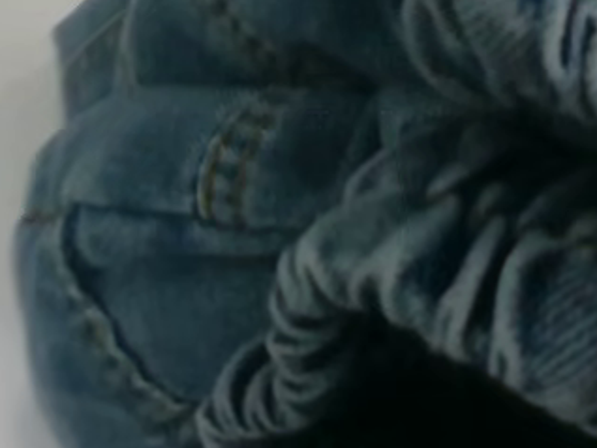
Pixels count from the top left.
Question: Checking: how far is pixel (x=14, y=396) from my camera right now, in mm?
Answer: 313mm

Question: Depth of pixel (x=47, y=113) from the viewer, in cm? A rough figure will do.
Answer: 34cm

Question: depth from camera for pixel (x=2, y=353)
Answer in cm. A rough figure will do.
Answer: 32cm

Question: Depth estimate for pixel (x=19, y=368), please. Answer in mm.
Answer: 315mm

